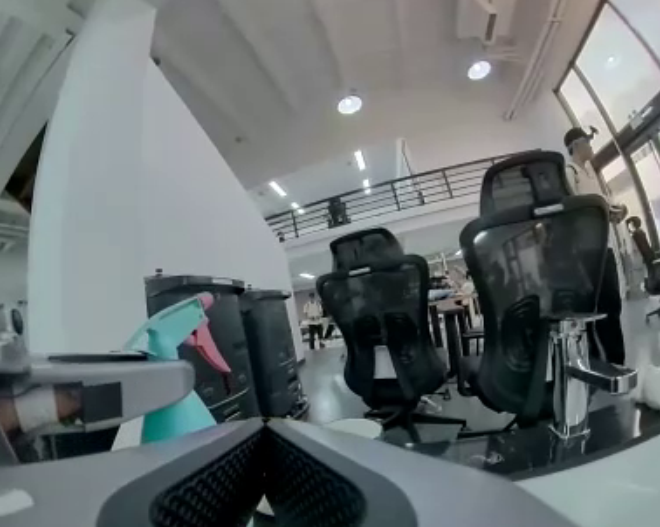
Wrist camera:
Question: Of the spot at (482, 280) and the spray bottle seen at (177, 414), is the latter farther from the camera?
Options: No | Yes
Answer: No

Question: How far does the spot at (238, 377) lie from the point of view of this shot?
Options: 22.7 inches | 43.3 inches
Answer: 43.3 inches

Question: How far into the scene is the spot at (409, 168), counting from the camera?
Options: 479.1 inches | 266.7 inches
Answer: 266.7 inches

Question: Next: depth of the spot at (295, 123) minus depth of the spot at (116, 119).
Options: 432.4 inches | 62.4 inches | 226.9 inches | 119.0 inches
Answer: 226.9 inches

Question: Depth reading at the spot at (385, 388)?
Options: 45.3 inches | 24.4 inches | 84.3 inches
Answer: 45.3 inches

Question: Distance of the spot at (508, 363) from the lens?
Options: 32.1 inches | 67.7 inches
Answer: 32.1 inches

Question: Roughly how far is the spot at (238, 377) from the spray bottle seen at (177, 414) in the actual scene?
Options: 20.2 inches | 42.9 inches
Answer: 42.9 inches

